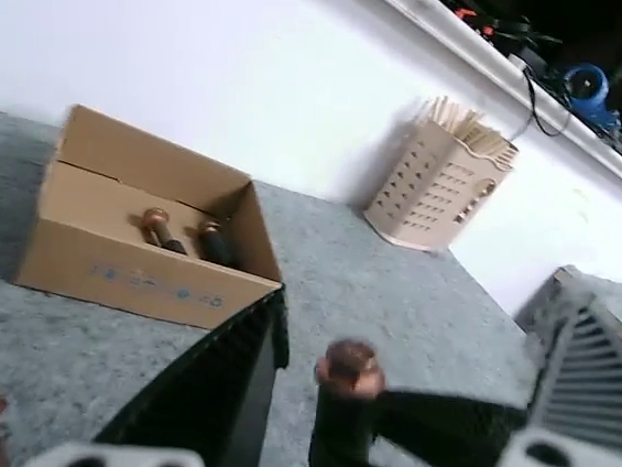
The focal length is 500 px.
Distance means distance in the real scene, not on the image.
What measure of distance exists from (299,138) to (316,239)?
0.125m

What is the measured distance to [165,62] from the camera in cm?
45.1

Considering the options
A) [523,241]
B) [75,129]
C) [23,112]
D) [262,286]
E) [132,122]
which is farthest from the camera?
[523,241]

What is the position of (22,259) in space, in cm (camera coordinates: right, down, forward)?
(-15.6, 1.4, 27.2)

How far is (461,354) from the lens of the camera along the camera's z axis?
0.520 meters

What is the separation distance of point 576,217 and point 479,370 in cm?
65.7

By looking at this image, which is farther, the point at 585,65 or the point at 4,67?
the point at 585,65

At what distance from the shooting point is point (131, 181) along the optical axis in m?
0.418

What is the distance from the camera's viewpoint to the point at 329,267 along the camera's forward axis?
509 millimetres

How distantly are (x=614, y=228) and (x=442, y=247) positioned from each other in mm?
671

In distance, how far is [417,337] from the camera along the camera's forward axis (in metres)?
0.495

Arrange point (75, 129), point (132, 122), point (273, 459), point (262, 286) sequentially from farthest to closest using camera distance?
point (132, 122), point (75, 129), point (262, 286), point (273, 459)

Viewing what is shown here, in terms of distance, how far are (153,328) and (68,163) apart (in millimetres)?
169

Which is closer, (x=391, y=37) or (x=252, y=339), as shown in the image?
(x=252, y=339)

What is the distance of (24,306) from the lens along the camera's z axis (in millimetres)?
273

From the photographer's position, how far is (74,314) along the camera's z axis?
0.287m

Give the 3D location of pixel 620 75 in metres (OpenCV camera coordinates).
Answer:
(0.593, -0.303, 0.945)

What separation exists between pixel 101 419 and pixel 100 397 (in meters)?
0.013

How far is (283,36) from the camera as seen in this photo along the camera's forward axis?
490 millimetres

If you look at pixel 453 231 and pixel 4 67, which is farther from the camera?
pixel 453 231

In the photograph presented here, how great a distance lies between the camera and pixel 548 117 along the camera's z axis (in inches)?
29.67

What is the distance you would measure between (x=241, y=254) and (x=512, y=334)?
0.415 m

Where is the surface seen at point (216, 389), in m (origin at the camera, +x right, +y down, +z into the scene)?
(-0.018, 0.030, 0.097)
